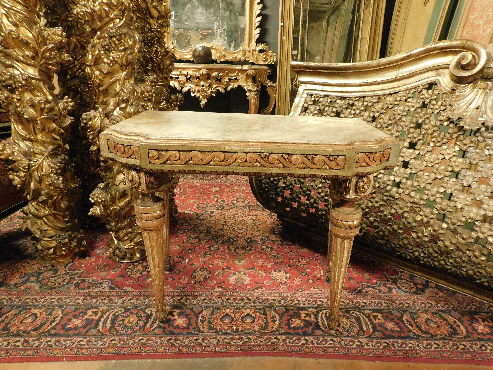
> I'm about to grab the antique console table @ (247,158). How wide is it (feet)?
around 4.1 feet
